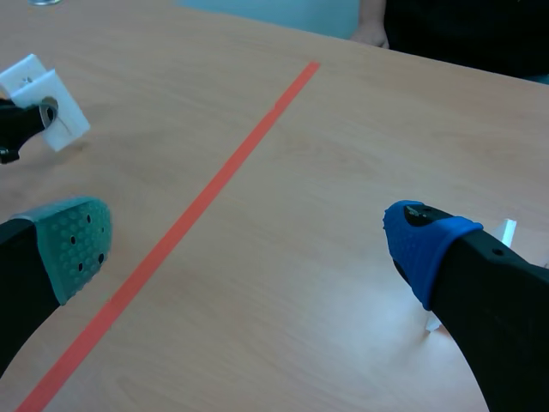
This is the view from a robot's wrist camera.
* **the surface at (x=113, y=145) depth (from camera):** 48.1 centimetres
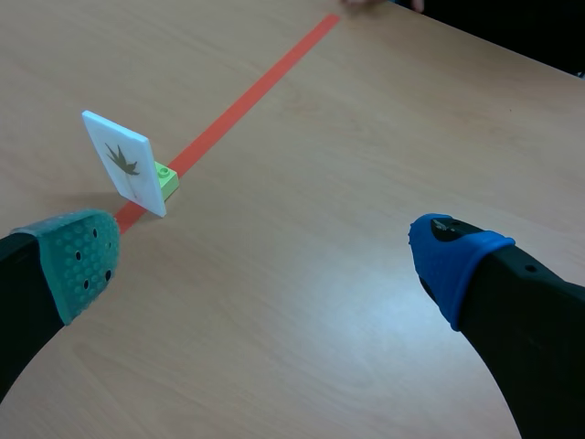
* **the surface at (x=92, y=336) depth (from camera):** 27.4 centimetres
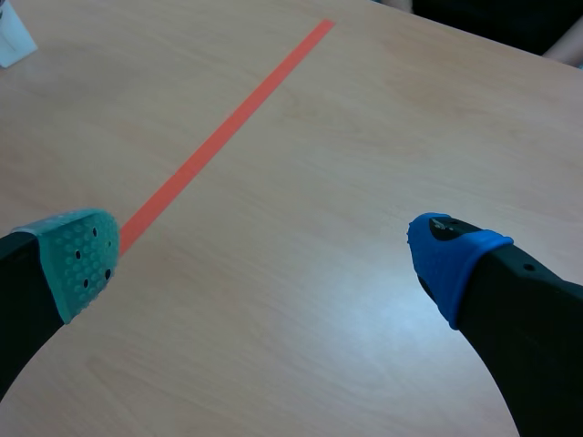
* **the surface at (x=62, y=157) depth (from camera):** 37.3 centimetres
